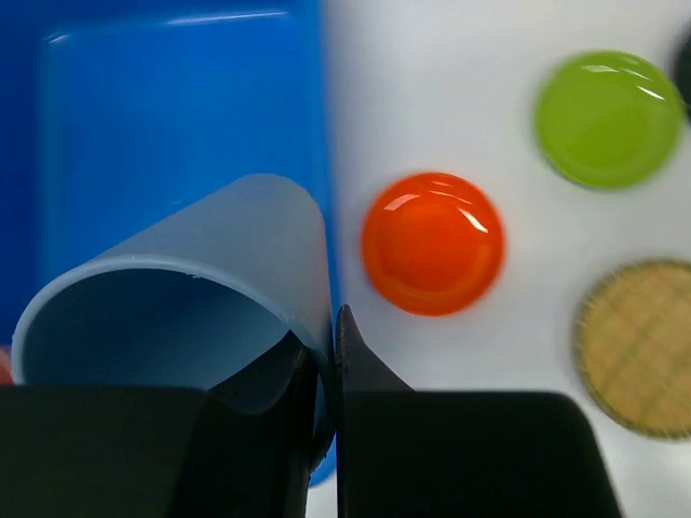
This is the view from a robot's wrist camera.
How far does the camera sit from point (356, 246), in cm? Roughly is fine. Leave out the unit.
46
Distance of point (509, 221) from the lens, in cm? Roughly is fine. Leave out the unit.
45
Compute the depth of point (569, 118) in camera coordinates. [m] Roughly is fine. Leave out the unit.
0.45
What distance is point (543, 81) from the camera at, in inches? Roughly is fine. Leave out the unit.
18
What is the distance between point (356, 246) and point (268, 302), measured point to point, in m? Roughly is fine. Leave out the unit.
0.36
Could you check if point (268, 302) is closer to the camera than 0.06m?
Nope
